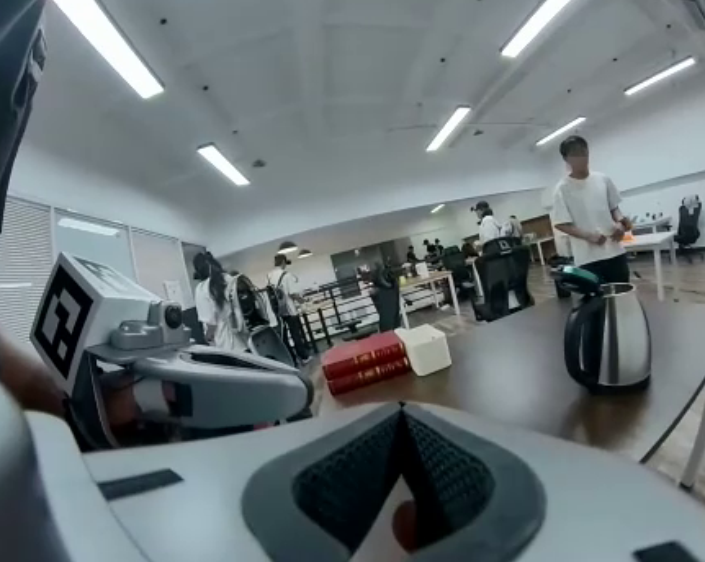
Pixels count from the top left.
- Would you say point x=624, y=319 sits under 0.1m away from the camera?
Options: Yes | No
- No
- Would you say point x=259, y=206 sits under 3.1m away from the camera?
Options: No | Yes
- No
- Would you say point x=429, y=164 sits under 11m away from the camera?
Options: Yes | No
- Yes
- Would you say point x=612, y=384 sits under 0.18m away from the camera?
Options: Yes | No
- No
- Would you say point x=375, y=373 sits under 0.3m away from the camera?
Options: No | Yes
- No
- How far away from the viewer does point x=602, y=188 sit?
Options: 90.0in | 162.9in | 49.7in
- 49.7in
